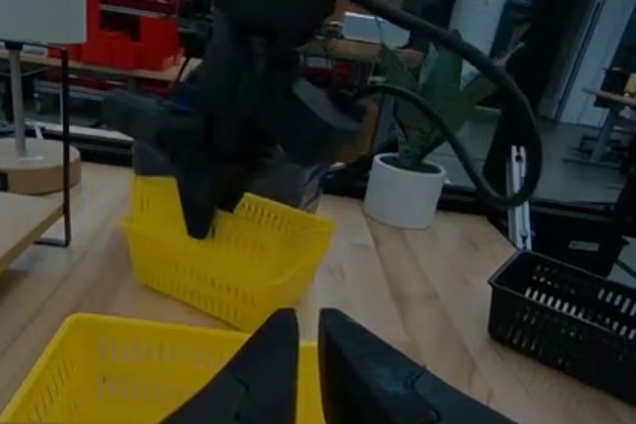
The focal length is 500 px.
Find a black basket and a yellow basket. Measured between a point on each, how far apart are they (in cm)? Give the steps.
Black basket: at (626, 341), depth ≈ 36.5 cm
Yellow basket: at (237, 274), depth ≈ 38.4 cm
Gap across the image ≈ 29.3 cm
Depth gap = 38.4 - 36.5 = 1.9 cm
Total distance = sqrt(gap across the image^2 + depth gap^2) = sqrt(29.3^2 + 1.9^2) = 29.4 cm
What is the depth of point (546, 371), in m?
0.410
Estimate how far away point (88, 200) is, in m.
0.602
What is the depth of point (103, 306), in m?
0.403
